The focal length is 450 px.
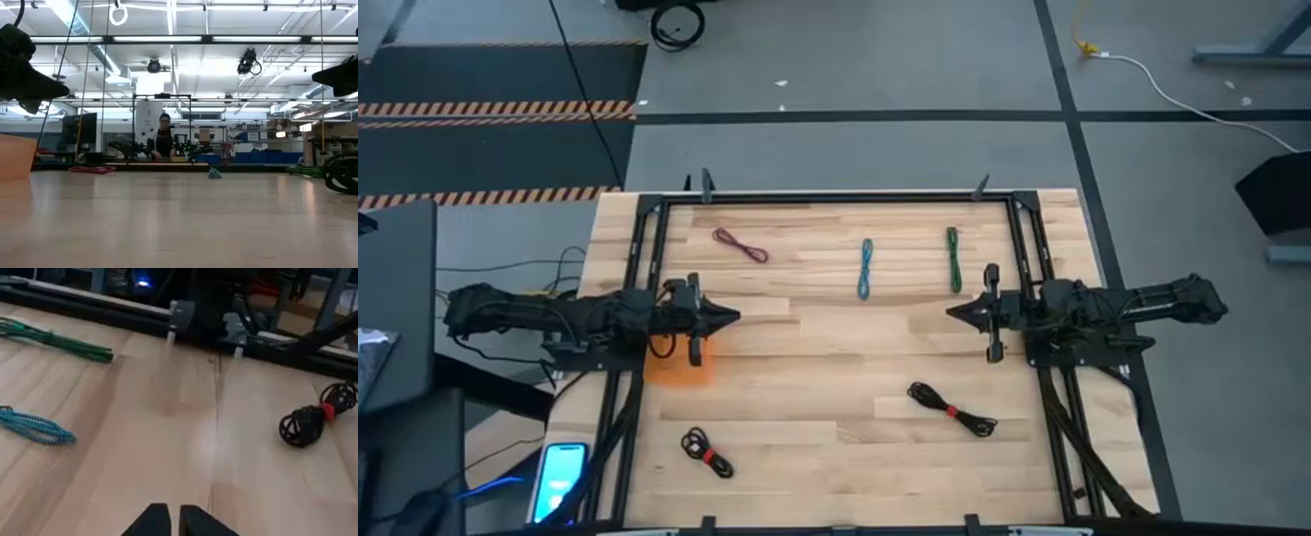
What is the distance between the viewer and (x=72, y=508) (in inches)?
12.42

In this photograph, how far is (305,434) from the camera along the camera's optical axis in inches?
19.23

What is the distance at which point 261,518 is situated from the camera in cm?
36.2

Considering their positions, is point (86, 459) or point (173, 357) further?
point (173, 357)

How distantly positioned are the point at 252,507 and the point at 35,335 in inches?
14.96

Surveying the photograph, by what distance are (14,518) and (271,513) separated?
20.6cm

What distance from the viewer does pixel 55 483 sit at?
0.336 meters

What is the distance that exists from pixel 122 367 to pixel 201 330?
7.59 inches

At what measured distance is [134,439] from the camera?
0.427 m

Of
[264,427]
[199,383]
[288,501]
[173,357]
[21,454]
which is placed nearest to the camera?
[21,454]

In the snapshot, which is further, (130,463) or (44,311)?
(44,311)

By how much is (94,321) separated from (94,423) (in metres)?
0.342

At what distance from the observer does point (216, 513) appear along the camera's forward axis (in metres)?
0.353

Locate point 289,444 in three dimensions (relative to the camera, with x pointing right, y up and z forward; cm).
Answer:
(11.7, -4.6, 48.9)

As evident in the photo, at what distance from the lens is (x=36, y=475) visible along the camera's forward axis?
33.9 centimetres

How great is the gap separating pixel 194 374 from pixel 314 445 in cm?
19.0

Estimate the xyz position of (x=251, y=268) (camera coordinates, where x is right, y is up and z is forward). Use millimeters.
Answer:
(77, 145, 521)

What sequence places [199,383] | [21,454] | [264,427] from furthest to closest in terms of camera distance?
[199,383] → [264,427] → [21,454]

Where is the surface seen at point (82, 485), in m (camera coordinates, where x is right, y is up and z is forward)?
(-0.077, -0.066, 0.343)

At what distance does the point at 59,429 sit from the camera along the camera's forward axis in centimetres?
39.7

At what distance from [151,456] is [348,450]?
0.789ft

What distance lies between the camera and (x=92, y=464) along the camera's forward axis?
0.372 meters

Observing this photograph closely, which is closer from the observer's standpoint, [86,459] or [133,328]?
[86,459]
